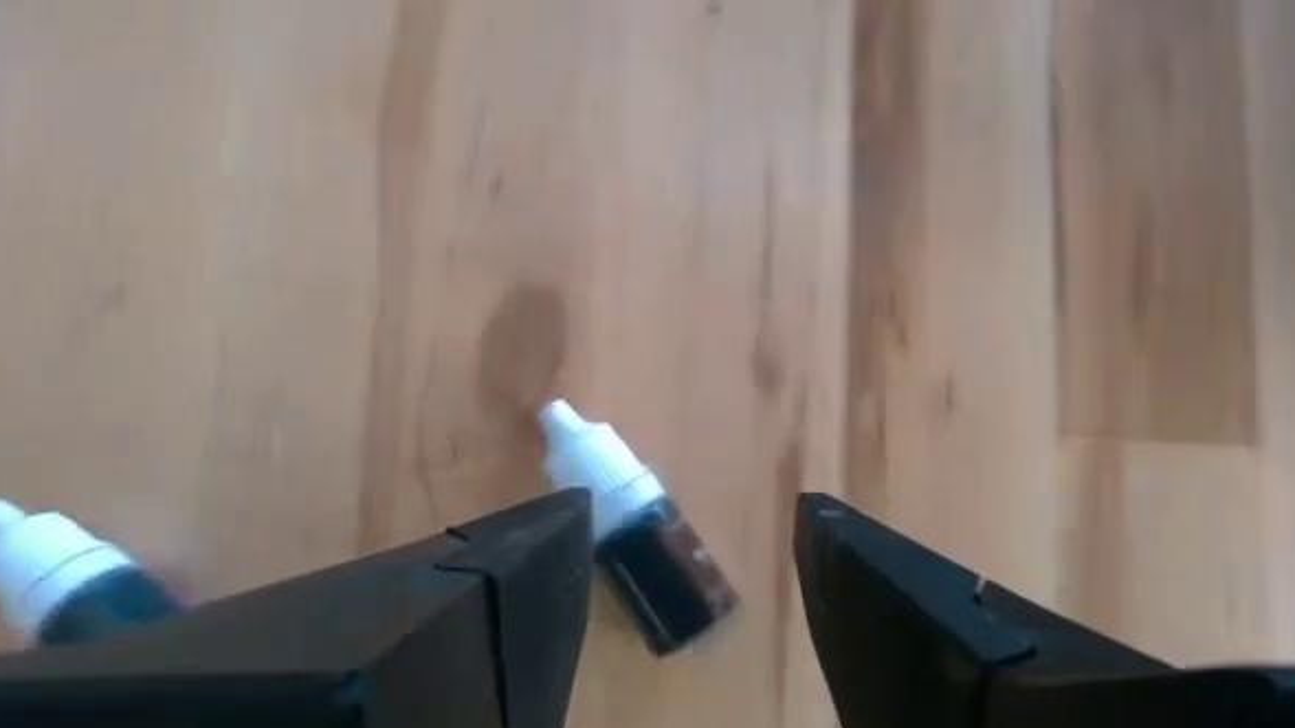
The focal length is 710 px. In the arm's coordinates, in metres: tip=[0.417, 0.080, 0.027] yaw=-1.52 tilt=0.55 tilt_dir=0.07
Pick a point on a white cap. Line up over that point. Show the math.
White cap: at (603, 467)
Going straight down, the gripper lands at: (696, 518)
Gap right in the image ≈ -0.017 m
Gap up in the image ≈ 0.009 m
Image right, in the arm's axes = (cos(yaw), sin(yaw)) = (cos(-1.52), sin(-1.52)) = (0.051, -0.999)
Image up, in the arm's axes = (-sin(yaw), cos(yaw)) = (0.999, 0.051)
Move = gap right × image right + gap up × image up = -0.017 × (0.051, -0.999) + 0.009 × (0.999, 0.051) = (0.008, 0.017) m
Goal = tip + move = (0.417, 0.080) + (0.008, 0.017) = (0.425, 0.097) m
Length of the move = √(0.008² + 0.017²) = 0.019 m
Lined up to begin with (within 0.02 m)? 0.019 < 0.02, so yes
